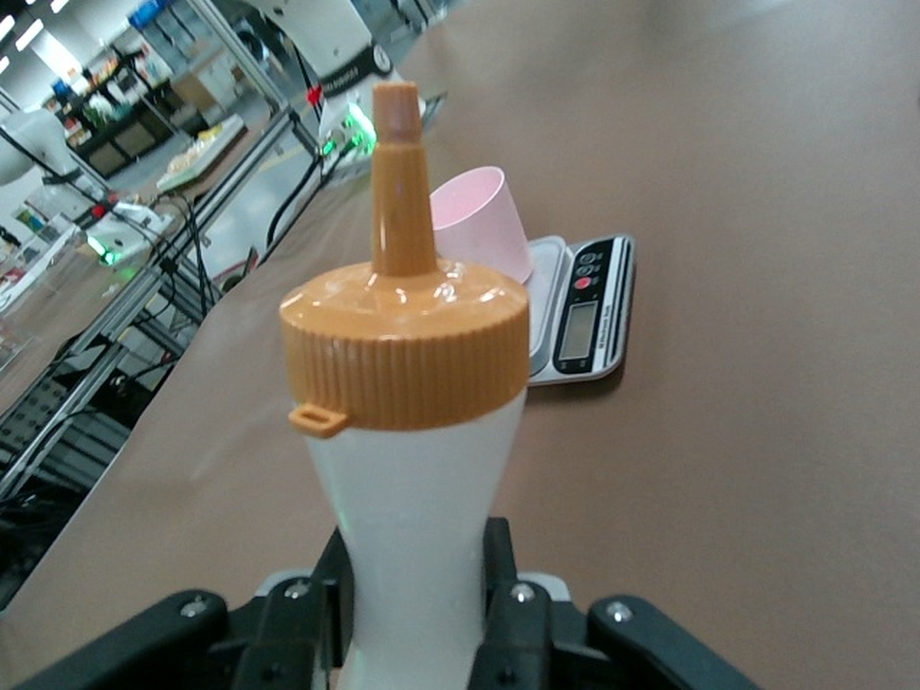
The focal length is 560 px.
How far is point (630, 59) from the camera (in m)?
0.710
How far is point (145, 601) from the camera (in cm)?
49.8
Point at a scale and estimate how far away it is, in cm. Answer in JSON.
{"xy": [580, 283], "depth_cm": 44.0}
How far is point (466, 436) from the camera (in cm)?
10.4
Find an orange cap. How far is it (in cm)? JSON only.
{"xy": [404, 341], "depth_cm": 9.5}
